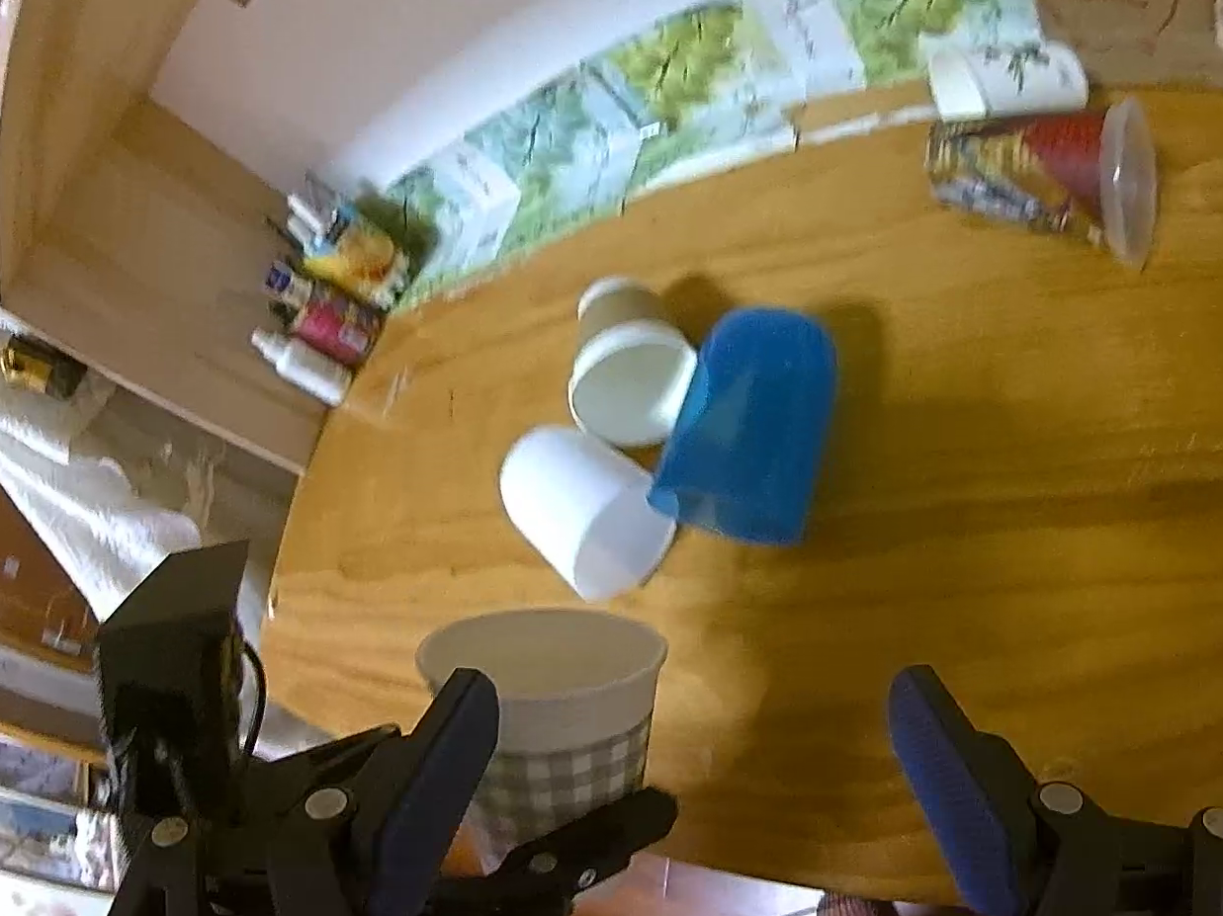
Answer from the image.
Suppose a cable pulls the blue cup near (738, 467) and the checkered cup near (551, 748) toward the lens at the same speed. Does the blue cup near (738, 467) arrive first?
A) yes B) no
B) no

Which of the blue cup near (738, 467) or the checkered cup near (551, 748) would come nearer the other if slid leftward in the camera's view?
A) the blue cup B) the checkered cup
A) the blue cup

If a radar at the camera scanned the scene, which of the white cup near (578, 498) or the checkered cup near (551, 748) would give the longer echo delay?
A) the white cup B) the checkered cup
A) the white cup

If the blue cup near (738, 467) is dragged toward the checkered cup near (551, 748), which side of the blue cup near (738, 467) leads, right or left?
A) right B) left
B) left

